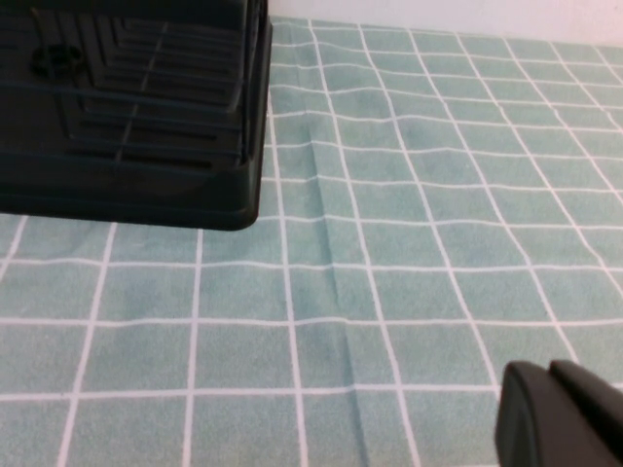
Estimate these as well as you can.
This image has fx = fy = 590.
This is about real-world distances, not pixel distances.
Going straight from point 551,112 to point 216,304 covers 36.5 centimetres.
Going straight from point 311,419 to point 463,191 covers 21.4 centimetres.
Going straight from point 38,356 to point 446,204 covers 26.2 centimetres.
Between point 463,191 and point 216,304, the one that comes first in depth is point 216,304.
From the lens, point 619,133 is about 50.5 centimetres away.
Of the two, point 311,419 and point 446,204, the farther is point 446,204.
